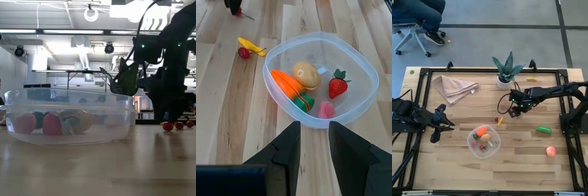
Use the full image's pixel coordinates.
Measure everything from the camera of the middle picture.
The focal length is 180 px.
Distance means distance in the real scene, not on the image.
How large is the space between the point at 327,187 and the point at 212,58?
30.1 centimetres

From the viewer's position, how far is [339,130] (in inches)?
3.54

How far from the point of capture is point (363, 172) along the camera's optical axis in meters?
0.060

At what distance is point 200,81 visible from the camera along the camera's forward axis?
312 mm

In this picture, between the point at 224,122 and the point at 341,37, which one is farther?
the point at 341,37

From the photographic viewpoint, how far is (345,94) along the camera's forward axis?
323mm

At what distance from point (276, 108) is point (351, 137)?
0.222 m

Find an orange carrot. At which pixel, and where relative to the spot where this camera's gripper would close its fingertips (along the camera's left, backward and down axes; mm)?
(288, 84), offset (23, -163, -41)

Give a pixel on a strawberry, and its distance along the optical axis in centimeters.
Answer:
[337,86], 28.8 centimeters

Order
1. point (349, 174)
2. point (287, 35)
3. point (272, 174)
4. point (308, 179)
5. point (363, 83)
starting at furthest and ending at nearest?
1. point (287, 35)
2. point (363, 83)
3. point (308, 179)
4. point (349, 174)
5. point (272, 174)

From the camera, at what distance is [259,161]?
0.200 ft

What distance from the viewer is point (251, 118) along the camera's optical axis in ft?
0.927

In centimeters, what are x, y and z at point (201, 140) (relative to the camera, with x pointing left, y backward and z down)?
(13.2, -25.7, 6.1)

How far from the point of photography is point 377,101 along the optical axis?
32.1 cm

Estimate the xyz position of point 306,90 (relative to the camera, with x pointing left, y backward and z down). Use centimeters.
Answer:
(-2.2, -31.5, -1.3)

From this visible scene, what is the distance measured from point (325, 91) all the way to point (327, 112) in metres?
0.062

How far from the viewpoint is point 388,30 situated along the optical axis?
455 millimetres

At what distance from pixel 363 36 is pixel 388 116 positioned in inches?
8.79

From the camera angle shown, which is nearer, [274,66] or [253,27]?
[274,66]
